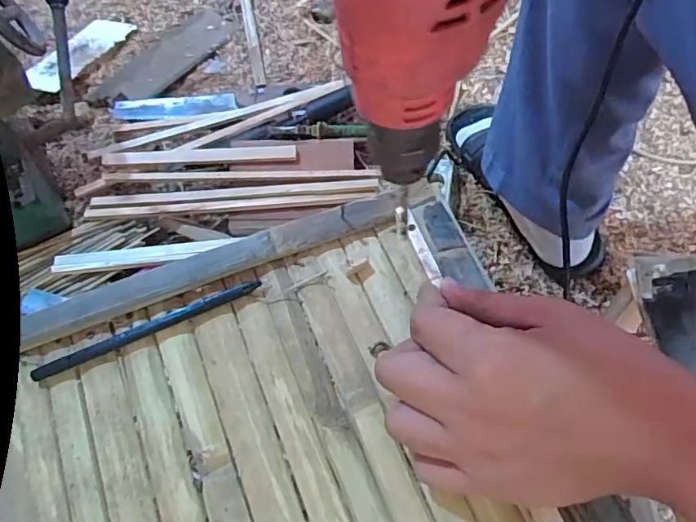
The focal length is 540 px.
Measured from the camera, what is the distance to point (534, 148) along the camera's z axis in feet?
1.908

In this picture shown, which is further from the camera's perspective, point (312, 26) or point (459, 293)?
point (312, 26)

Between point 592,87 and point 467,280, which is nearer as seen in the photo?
point 467,280

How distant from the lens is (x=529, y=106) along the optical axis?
55.7cm

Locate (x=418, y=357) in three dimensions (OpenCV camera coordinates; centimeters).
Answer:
(3.4, 4.7, 26.2)

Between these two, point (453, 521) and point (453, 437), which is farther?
point (453, 521)

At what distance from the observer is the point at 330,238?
33.8cm

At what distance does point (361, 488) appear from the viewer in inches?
10.86

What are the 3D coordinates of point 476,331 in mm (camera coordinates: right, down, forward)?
(58, 32, 241)

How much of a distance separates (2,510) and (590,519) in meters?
0.293

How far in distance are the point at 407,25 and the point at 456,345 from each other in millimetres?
132

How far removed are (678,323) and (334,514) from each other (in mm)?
367

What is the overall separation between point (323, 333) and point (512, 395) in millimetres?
124

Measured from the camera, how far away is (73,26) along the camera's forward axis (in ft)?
3.307

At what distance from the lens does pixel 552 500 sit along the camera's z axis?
24.1cm

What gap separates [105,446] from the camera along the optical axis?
29.0 cm

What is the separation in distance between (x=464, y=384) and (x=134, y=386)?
18.5 centimetres

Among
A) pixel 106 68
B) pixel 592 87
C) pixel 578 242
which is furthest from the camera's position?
pixel 106 68

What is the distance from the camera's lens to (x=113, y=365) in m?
0.309

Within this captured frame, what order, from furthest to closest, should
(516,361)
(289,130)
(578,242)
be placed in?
(289,130)
(578,242)
(516,361)

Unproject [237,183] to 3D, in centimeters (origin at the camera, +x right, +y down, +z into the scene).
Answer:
(-15.3, -10.8, 75.1)

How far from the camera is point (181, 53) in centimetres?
93.8

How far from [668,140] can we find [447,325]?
693 millimetres
